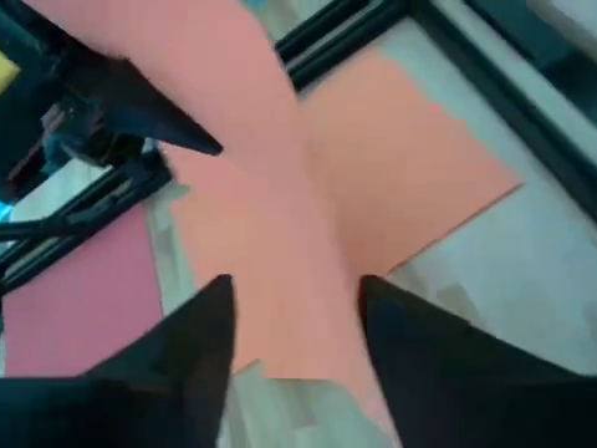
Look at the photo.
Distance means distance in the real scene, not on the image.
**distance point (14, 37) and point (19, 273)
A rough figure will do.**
549 mm.

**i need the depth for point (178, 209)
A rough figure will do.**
507 mm.

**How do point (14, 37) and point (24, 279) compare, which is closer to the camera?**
Point (14, 37).

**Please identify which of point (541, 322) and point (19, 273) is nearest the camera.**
Point (541, 322).

